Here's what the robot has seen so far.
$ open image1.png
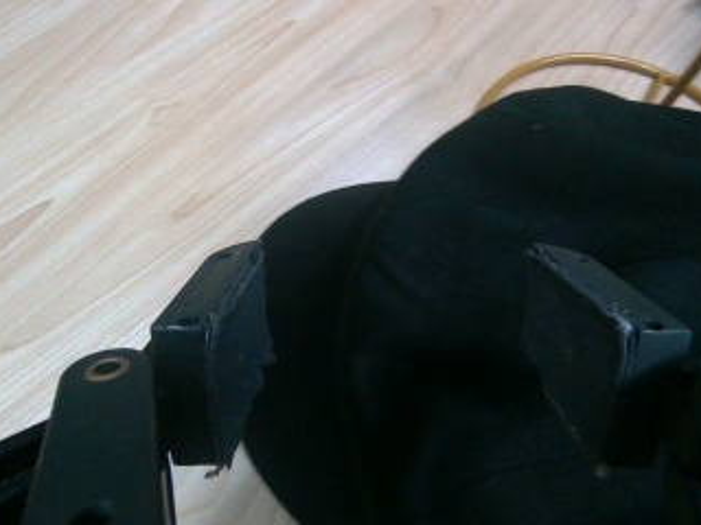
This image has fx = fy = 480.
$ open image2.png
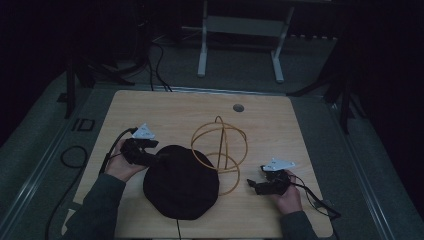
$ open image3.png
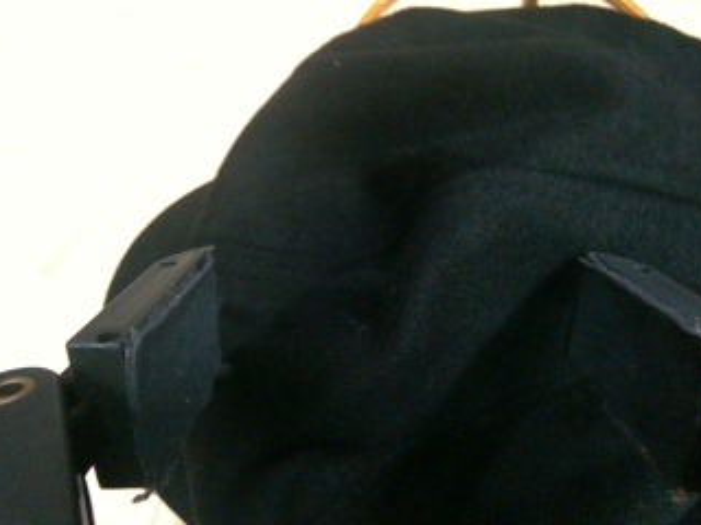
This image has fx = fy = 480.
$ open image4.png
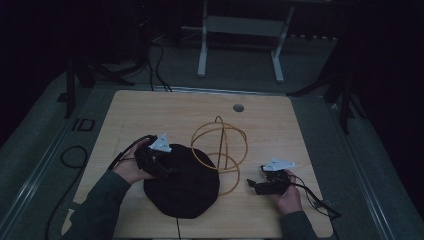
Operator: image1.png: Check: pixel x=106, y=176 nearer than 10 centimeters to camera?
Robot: No.
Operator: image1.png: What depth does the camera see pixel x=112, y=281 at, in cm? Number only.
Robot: 21.6
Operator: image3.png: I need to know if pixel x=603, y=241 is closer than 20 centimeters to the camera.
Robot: Yes.
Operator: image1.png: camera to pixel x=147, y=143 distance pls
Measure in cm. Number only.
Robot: 25.2
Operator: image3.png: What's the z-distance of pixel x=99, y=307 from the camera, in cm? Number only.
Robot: 20.5
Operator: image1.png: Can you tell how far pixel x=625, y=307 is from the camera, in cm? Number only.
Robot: 7.6
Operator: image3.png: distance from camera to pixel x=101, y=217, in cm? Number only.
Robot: 22.0
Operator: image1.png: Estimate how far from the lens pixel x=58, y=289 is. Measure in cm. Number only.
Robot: 21.3
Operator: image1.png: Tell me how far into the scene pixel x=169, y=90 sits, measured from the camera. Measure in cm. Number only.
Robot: 26.9
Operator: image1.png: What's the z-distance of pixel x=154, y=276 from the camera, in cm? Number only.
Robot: 21.8
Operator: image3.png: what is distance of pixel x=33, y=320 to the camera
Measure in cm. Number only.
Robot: 20.4
